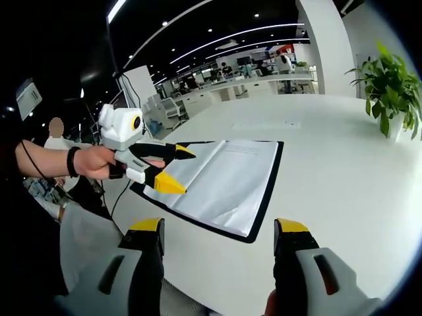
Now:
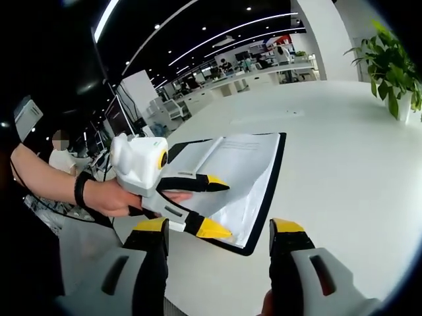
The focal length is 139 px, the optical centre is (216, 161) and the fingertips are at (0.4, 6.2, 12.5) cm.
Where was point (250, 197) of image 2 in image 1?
[250, 197]
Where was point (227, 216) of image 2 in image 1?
[230, 213]
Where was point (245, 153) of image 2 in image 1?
[247, 157]
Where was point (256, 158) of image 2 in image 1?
[256, 163]
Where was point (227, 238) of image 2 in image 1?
[231, 229]
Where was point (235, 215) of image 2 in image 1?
[237, 212]
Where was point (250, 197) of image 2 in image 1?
[250, 197]
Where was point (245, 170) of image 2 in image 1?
[246, 173]
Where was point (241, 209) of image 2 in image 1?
[243, 207]
